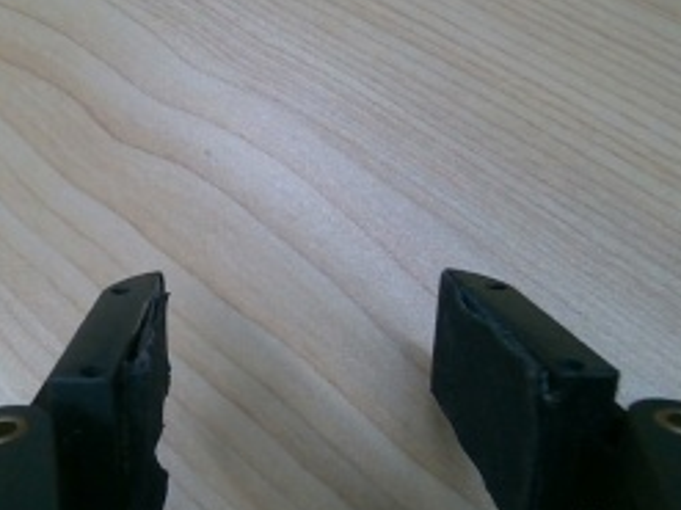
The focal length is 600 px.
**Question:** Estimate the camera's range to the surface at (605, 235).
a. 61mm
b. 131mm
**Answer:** b. 131mm

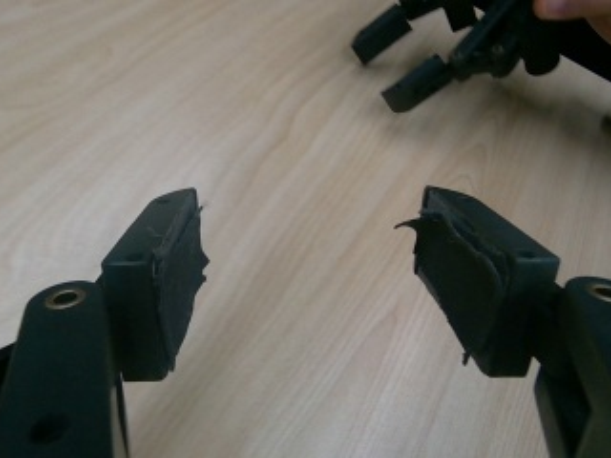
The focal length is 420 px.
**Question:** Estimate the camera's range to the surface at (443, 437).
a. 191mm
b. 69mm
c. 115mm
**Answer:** a. 191mm

